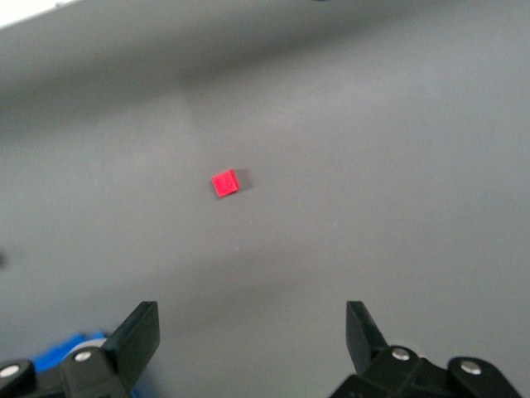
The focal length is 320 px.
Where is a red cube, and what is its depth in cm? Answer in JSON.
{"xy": [225, 182], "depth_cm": 58.0}
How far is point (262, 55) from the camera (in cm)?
55.6
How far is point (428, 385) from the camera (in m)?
0.097
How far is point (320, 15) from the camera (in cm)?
54.2
